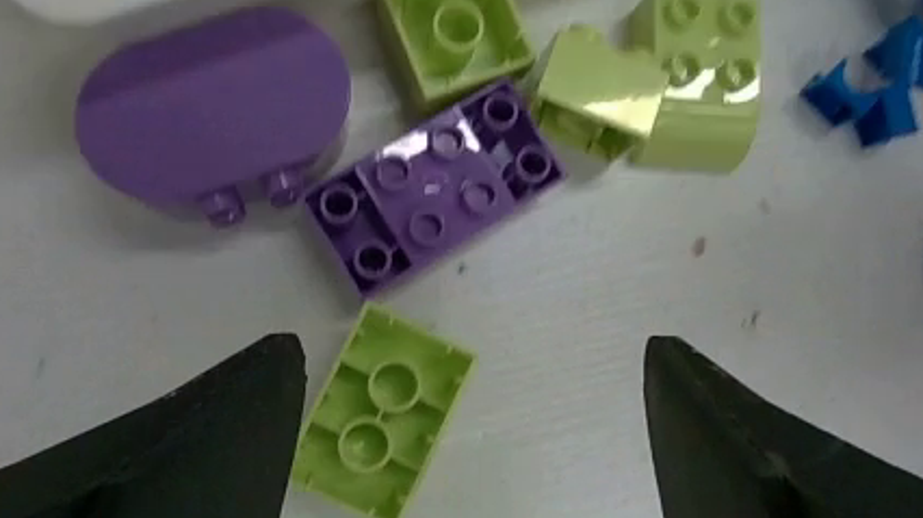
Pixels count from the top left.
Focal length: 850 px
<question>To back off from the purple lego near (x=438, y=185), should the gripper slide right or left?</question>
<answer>right</answer>
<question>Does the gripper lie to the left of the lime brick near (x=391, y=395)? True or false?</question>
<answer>False</answer>
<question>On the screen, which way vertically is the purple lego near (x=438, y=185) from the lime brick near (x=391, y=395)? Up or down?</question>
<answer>up</answer>
